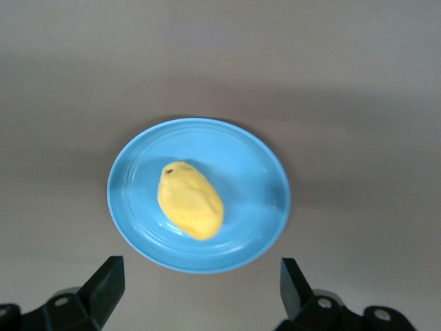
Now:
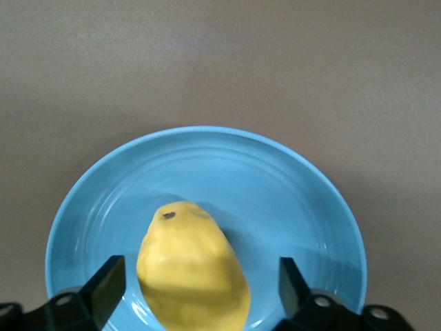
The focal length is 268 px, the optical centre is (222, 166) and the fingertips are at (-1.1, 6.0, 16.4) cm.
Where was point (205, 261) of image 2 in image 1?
[192, 191]
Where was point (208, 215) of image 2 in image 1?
[191, 167]
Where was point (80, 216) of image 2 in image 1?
[120, 178]
